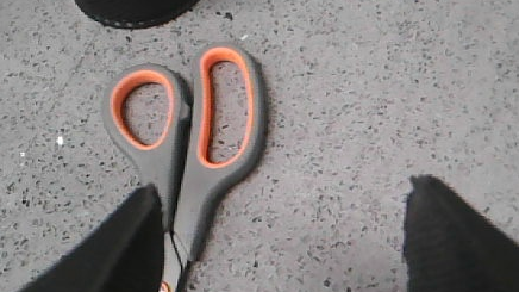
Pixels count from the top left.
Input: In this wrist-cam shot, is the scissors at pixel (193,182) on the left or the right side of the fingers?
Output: Aligning the TCP with the scissors at pixel (193,182) requires a shift to the left.
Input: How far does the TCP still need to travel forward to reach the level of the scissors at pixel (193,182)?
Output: The along-axis distance from the fingertips to the scissors at pixel (193,182) works out to 124 mm.
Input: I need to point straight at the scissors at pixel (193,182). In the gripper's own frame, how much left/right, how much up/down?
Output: To line the gripper up with the scissors at pixel (193,182) in its own frame, it should move 41 mm to the left and 67 mm down.
